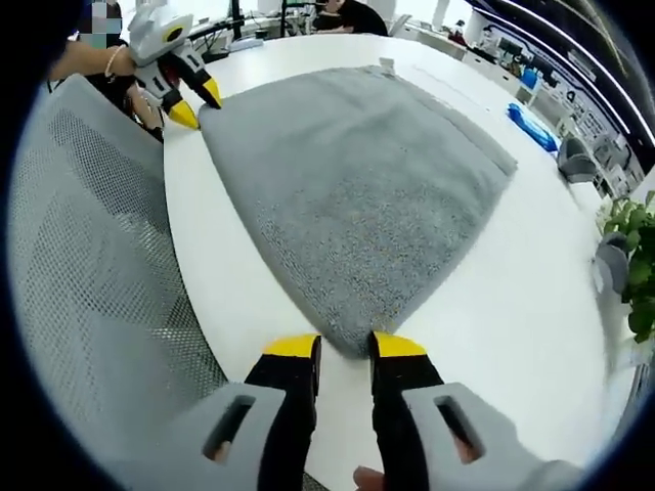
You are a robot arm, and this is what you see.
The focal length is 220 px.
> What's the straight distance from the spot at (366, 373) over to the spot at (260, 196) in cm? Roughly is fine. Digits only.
15
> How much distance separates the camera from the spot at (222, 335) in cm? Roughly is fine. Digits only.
12
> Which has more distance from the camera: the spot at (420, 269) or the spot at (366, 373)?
spot at (420, 269)
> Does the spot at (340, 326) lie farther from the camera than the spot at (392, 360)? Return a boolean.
true
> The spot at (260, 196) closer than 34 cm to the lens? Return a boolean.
true
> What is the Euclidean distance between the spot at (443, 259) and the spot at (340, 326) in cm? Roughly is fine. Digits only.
9
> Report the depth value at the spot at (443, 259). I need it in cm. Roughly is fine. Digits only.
15
